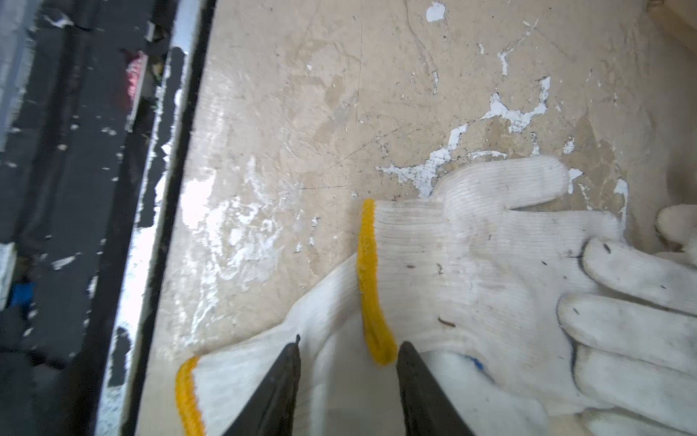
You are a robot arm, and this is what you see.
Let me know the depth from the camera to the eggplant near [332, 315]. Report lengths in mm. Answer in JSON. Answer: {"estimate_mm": null}
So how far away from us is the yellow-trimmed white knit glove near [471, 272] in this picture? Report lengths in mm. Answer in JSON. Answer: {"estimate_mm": 132}
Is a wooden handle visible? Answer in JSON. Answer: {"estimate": false}
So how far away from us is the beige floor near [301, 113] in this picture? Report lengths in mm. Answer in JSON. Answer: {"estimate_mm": 135}
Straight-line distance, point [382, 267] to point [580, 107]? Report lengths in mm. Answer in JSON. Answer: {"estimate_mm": 210}
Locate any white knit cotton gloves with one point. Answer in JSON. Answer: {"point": [490, 282]}
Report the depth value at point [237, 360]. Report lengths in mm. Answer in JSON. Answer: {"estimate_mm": 107}
